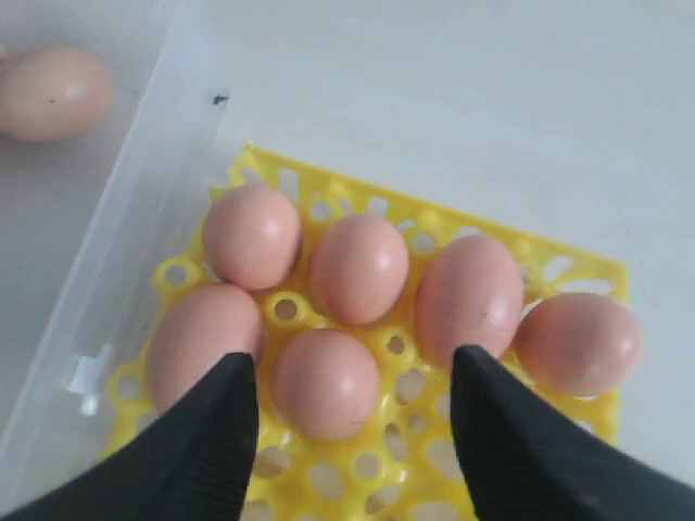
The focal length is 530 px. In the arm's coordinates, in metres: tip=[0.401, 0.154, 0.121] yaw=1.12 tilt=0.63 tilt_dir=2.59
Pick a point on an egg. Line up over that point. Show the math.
Egg: at (324, 382)
Going straight down, the gripper lands at: (330, 389)
Offset right in the image ≈ -0.002 m
Offset up in the image ≈ 0.002 m
Image right, in the arm's axes = (cos(yaw), sin(yaw)) = (cos(1.12), sin(1.12)) = (0.436, 0.900)
Image up, in the arm's axes = (-sin(yaw), cos(yaw)) = (-0.900, 0.436)
Move = offset right × image right + offset up × image up = -0.002 × (0.436, 0.900) + 0.002 × (-0.900, 0.436) = (-0.003, -0.001) m
Target = tip + move = (0.401, 0.154) + (-0.003, -0.001) = (0.398, 0.153) m
Length of the move = √((-0.003)² + (-0.001)²) = 0.003 m
Lined up before moving (within 0.02 m)? 0.003 < 0.02, so yes
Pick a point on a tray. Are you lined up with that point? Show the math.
Tray: at (256, 165)
Going straight down, the gripper lands at: (330, 389)
Offset right in the image ≈ -0.035 m
Offset up in the image ≈ 0.106 m
Image right, in the arm's axes = (cos(yaw), sin(yaw)) = (cos(1.12), sin(1.12)) = (0.436, 0.900)
Image up, in the arm's axes = (-sin(yaw), cos(yaw)) = (-0.900, 0.436)
Move = offset right × image right + offset up × image up = -0.035 × (0.436, 0.900) + 0.106 × (-0.900, 0.436) = (-0.111, 0.015) m
Target = tip + move = (0.401, 0.154) + (-0.111, 0.015) = (0.290, 0.169) m
Length of the move = √((-0.111)² + 0.015²) = 0.112 m
Lined up (within 0.02 m)? 0.112 ≥ 0.02, so no
